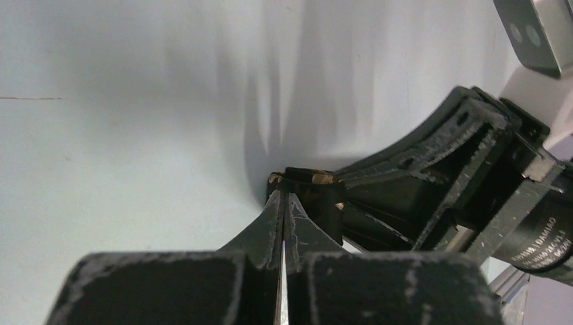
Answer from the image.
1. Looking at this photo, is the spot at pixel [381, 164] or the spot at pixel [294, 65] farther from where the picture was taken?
the spot at pixel [294, 65]
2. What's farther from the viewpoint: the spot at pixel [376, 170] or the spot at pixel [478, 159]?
the spot at pixel [376, 170]
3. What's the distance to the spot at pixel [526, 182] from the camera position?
approx. 115 millimetres
